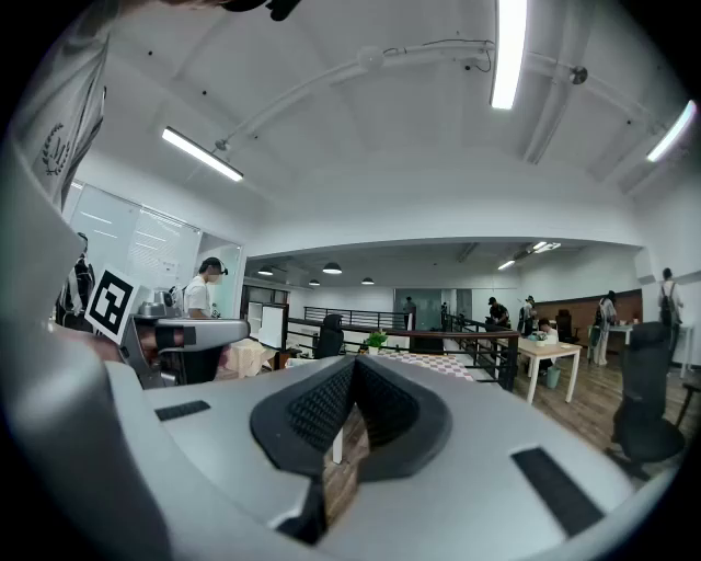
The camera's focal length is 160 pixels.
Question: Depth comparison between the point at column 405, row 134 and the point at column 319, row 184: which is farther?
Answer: point at column 319, row 184

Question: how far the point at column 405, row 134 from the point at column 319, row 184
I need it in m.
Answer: 1.75

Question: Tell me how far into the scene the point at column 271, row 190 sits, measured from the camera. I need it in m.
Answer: 3.33

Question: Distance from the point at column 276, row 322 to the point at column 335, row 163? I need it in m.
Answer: 2.94

